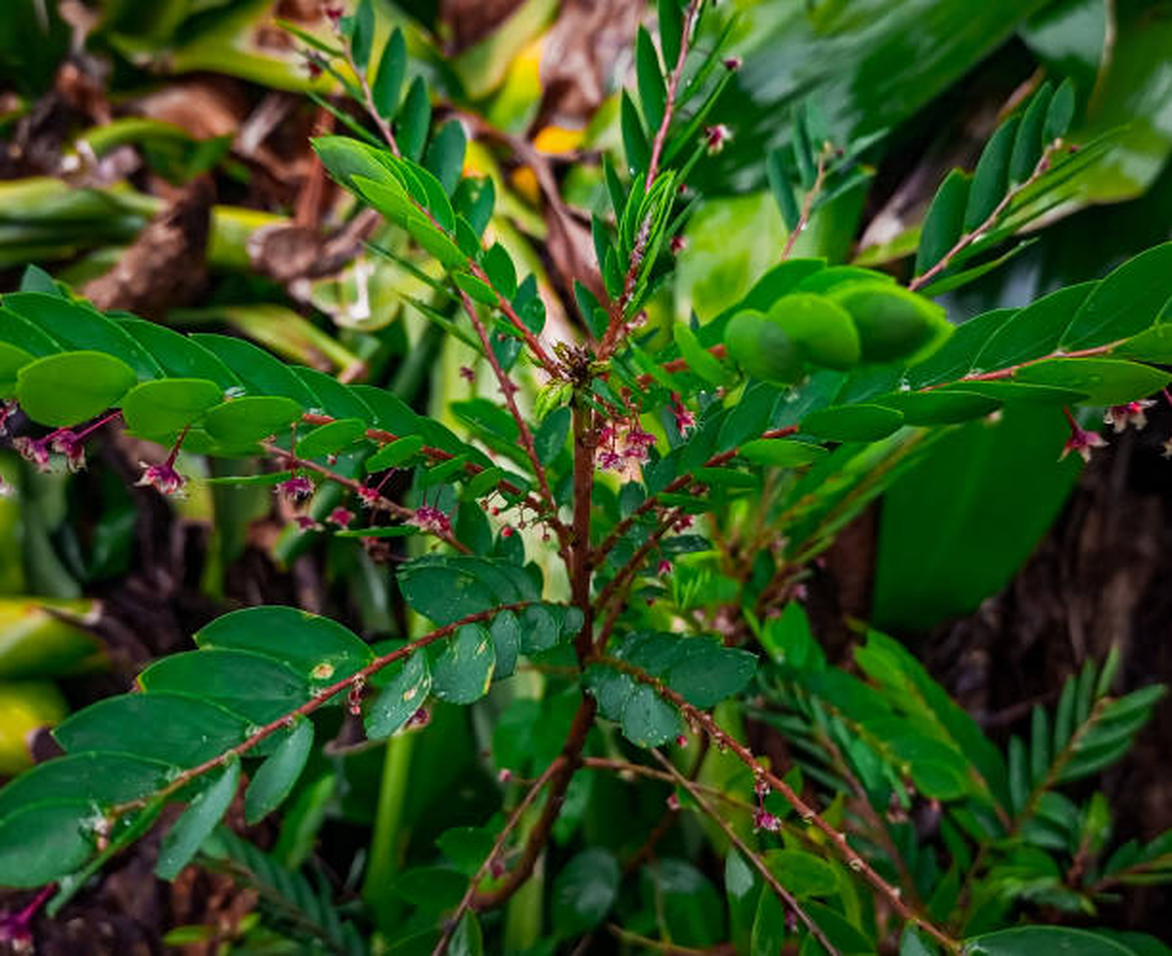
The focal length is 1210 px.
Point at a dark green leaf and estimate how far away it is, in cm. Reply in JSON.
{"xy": [198, 822], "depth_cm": 15.7}
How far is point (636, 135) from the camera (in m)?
0.222
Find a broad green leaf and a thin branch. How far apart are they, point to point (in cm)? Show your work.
Broad green leaf: pixel (154, 728), depth ≈ 15.9 cm
Thin branch: pixel (307, 709), depth ≈ 16.7 cm
Gap in the image plane ≈ 1.8 cm
Depth gap = 16.7 − 15.9 = 0.8 cm
Distance = √(gap in the image plane² + depth gap²) = √(1.8² + 0.8²) = 2.0 cm
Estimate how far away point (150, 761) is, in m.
0.155
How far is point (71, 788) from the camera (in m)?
0.148
